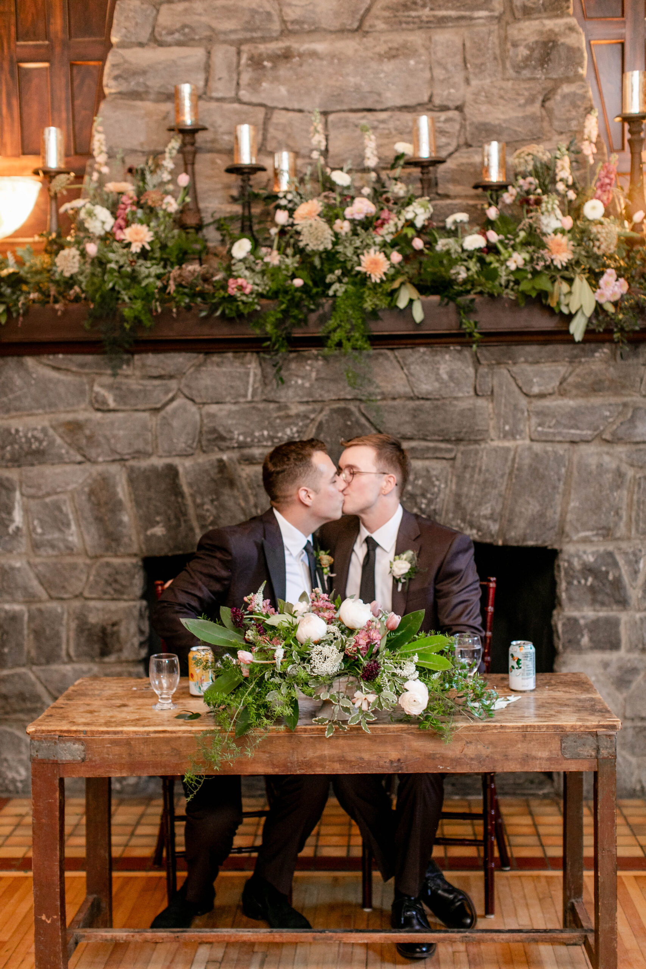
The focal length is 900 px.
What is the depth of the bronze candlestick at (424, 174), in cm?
340.6
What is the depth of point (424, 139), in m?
3.33
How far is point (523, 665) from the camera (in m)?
2.46
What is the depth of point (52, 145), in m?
3.44
